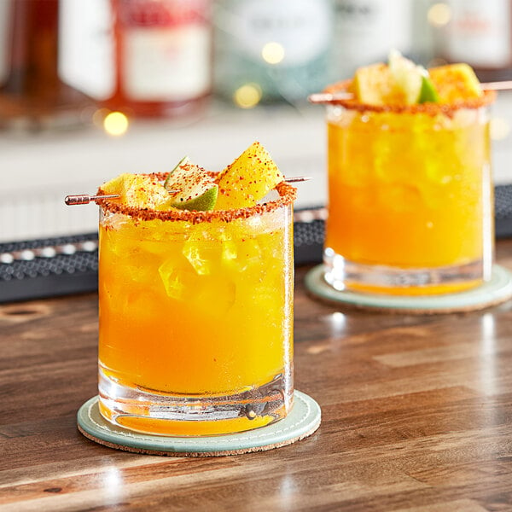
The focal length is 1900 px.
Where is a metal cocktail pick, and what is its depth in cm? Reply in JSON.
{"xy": [112, 196], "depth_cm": 81.6}
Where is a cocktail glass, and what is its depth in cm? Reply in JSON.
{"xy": [196, 318], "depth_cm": 80.3}
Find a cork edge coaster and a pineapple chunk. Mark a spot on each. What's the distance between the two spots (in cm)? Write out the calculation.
Cork edge coaster: at (167, 444), depth ≈ 79.9 cm
Pineapple chunk: at (138, 191), depth ≈ 81.4 cm
Difference in the image plane ≈ 10.7 cm
Depth difference = 81.4 − 79.9 = 1.5 cm
Total distance = √(difference in the image plane² + depth difference²) = √(10.7² + 1.5²) = 10.8 cm
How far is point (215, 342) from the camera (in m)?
0.81
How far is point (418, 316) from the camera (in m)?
1.02
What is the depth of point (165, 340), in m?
0.81
